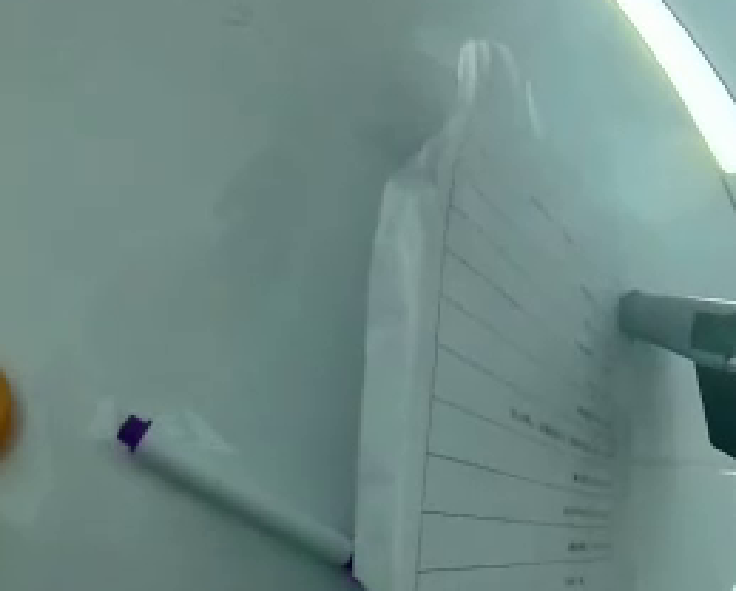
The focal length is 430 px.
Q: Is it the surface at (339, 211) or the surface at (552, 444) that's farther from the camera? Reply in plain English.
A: In terms of distance to the camera, between the surface at (339, 211) and the surface at (552, 444) the larger belongs to the surface at (552, 444).
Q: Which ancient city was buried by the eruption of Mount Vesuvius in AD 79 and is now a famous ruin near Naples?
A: Pompeii
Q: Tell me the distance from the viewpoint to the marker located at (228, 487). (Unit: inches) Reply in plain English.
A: The range from the camera to the marker located at (228, 487) is 4.1 inches.
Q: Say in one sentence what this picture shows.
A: It shows a hazy close view of a pale surface with a purple-ended white pen beside a whitish item printed with lines, and a grey and dark piece coming in from the right.
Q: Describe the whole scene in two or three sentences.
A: A pale, smooth surface holds a white marker-like pen with purple ends and a whitish, sheet-like or bag-like item printed with ruled lines and small text. Part of a rounded orange object shows at the left edge, and a grey and dark piece, probably part of the gripper, reaches in from the right. A bright strip of light crosses the top right corner, and the image is hazy with a greenish tint.
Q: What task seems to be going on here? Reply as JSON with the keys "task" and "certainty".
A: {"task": "possibly handling the pen or the lined whitish item on the pale surface", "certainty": "low"}
